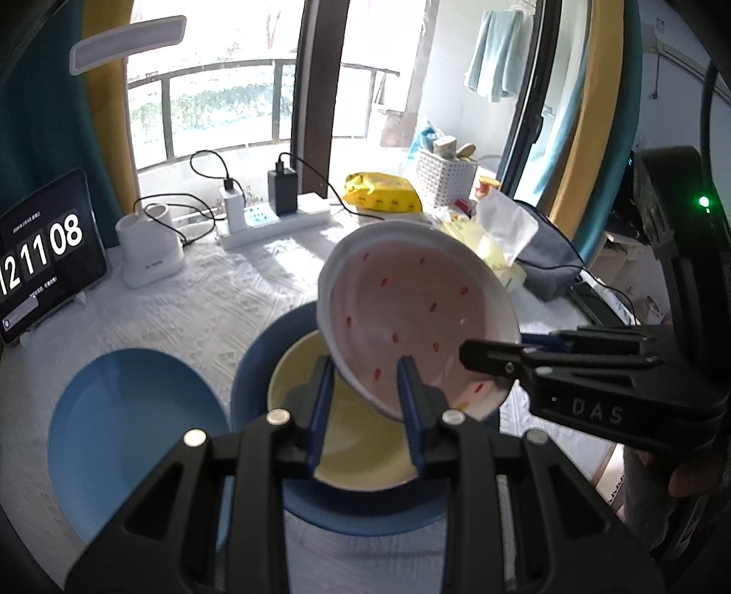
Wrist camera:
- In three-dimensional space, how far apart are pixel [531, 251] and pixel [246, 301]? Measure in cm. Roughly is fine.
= 47
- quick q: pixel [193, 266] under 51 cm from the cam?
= yes
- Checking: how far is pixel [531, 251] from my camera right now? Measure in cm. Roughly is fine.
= 43
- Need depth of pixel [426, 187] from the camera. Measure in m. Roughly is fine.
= 0.53
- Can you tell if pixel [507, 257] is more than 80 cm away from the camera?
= no
